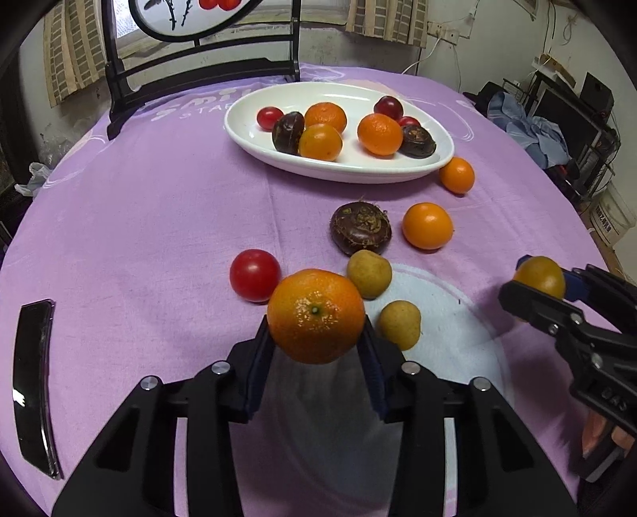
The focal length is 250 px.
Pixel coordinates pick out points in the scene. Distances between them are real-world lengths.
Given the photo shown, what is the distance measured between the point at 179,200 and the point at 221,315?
0.378ft

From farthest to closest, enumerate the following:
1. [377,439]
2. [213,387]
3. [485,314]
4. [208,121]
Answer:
[208,121] → [485,314] → [377,439] → [213,387]

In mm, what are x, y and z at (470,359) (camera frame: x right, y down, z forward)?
(100, 63, 125)

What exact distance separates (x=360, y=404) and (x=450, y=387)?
0.057 m

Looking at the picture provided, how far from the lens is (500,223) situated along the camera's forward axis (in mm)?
197

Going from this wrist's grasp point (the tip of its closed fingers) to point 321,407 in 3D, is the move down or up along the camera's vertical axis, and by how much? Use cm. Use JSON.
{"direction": "down", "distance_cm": 4.0}

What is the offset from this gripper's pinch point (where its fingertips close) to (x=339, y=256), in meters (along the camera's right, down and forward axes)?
(0.016, -0.038, 0.030)

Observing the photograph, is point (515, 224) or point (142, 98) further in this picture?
point (142, 98)

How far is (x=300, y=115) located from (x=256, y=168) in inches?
2.47

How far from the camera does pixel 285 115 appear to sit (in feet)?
0.606

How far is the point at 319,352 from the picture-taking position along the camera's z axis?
0.095 meters

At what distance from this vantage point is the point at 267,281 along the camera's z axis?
0.127 m

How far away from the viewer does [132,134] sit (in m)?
0.262

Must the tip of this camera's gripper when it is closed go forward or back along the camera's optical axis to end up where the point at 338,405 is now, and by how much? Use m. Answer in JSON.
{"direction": "back", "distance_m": 0.020}

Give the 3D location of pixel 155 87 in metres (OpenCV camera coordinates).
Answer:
(-0.295, -0.324, 0.294)

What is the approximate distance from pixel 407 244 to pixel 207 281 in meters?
0.142

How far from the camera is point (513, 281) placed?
9.6cm

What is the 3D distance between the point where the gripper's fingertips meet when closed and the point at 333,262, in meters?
0.046

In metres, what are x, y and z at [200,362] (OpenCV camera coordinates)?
(-0.064, 0.056, 0.117)

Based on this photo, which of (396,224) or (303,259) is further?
(396,224)

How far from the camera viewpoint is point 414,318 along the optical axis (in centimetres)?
11.8

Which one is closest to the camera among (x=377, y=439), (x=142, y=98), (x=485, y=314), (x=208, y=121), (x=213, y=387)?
(x=213, y=387)

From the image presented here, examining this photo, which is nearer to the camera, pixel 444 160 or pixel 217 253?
pixel 217 253

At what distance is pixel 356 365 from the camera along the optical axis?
4.85 inches

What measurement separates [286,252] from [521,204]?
0.290 metres

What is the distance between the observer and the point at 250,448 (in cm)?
9.4

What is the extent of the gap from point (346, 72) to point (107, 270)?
54.3 cm
